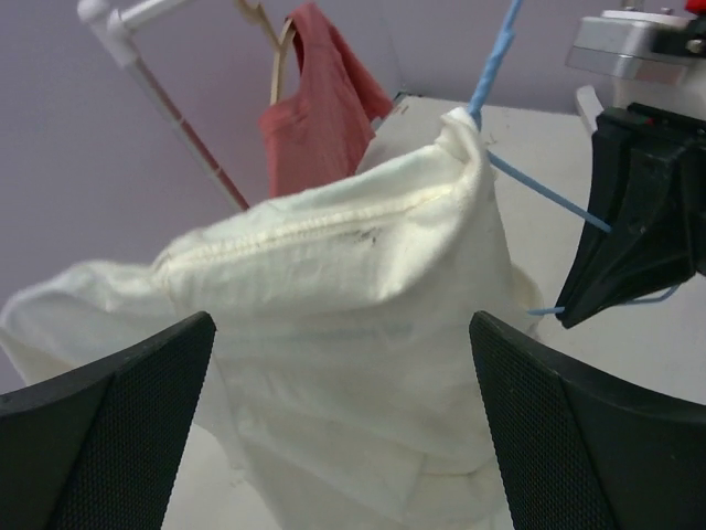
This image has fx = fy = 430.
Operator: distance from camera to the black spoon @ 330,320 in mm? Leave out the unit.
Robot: No black spoon visible.
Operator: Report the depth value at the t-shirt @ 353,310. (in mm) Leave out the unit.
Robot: 203
